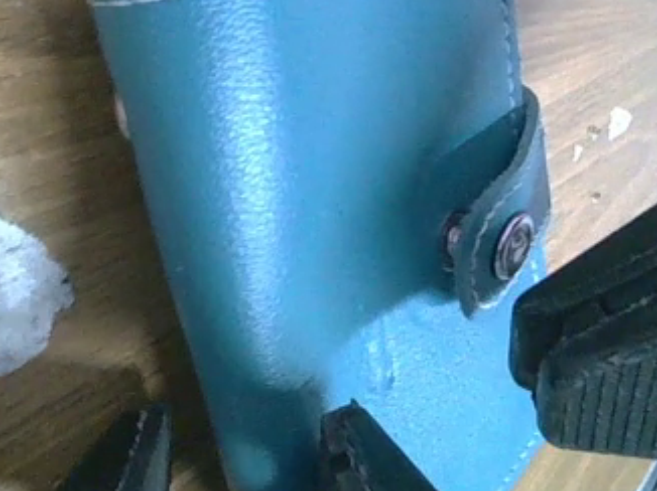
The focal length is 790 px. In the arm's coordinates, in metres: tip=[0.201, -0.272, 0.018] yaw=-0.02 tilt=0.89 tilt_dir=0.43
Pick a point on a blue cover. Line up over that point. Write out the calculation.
Blue cover: pixel (309, 45)
Going straight down, the gripper lands at: (243, 458)
Gap right in the picture ≈ -0.004 m
Gap up in the picture ≈ 0.048 m
Picture right, in the arm's axes = (cos(yaw), sin(yaw)) = (cos(-0.02), sin(-0.02)) = (1.000, -0.020)
Picture up, in the arm's axes = (-sin(yaw), cos(yaw)) = (0.020, 1.000)
Move = gap right × picture right + gap up × picture up = -0.004 × (1.000, -0.020) + 0.048 × (0.020, 1.000) = (-0.003, 0.048) m
Goal = tip + move = (0.201, -0.272) + (-0.003, 0.048) = (0.198, -0.224) m
Length of the move = √((-0.003)² + 0.048²) = 0.048 m
Lined up before the move (within 0.02 m)? 0.048 ≥ 0.02, so no
